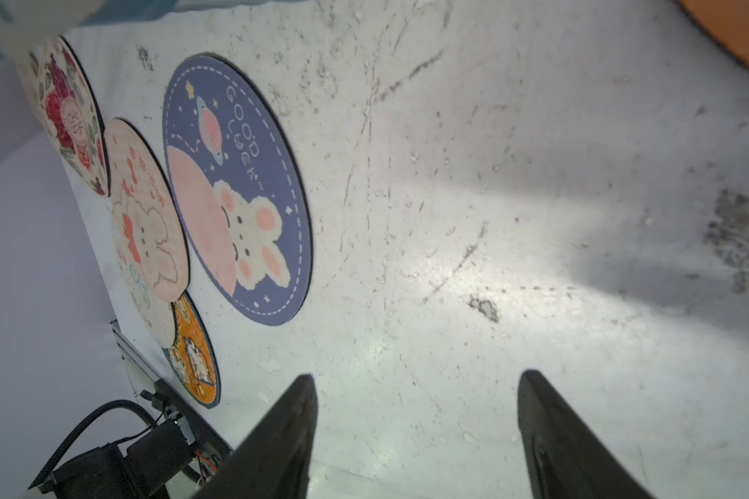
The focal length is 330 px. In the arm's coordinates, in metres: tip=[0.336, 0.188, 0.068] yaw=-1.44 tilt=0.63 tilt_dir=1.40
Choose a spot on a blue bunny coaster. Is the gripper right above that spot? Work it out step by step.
Blue bunny coaster: pixel (236, 190)
Going straight down, the gripper lands at: (490, 304)
Gap right in the image ≈ -0.183 m
Gap up in the image ≈ 0.019 m
Image right, in the arm's axes = (cos(yaw), sin(yaw)) = (cos(-1.44), sin(-1.44)) = (0.130, -0.991)
Image up, in the arm's axes = (-sin(yaw), cos(yaw)) = (0.991, 0.130)
Move = gap right * image right + gap up * image up = -0.183 * (0.130, -0.991) + 0.019 * (0.991, 0.130) = (-0.005, 0.184) m
Goal = tip + move = (0.336, 0.188) + (-0.005, 0.184) = (0.331, 0.372) m
Length of the move = sqrt((-0.005)^2 + 0.184^2) = 0.184 m
Lined up (within 0.02 m)? 0.184 >= 0.02, so no
